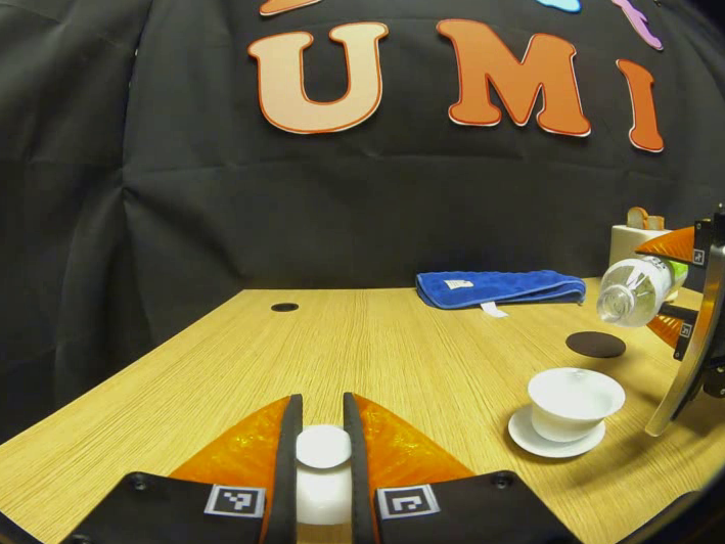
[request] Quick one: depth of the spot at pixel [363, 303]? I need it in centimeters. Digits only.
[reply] 71.3
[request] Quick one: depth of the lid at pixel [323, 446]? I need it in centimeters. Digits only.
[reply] 10.6
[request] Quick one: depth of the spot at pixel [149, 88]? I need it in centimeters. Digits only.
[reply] 54.2
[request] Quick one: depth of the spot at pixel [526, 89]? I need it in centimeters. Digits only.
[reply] 59.3
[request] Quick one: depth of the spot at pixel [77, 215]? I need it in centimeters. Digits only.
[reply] 44.0
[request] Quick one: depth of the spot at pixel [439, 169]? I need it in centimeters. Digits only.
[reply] 68.8
